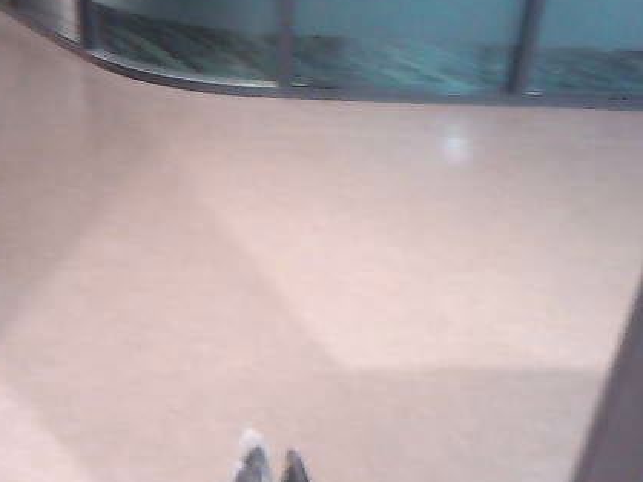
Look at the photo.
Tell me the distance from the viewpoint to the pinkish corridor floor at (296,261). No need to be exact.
173 cm
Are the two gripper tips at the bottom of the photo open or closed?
The gripper is slightly open, with a small gap between its tips.
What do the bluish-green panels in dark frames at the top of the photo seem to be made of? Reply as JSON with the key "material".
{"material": "glass"}
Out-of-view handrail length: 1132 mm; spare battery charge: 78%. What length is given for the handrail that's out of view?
The handrail's length is given as 1132 mm.
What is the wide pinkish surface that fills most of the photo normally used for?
It is a floor, which is normally used for walking on.
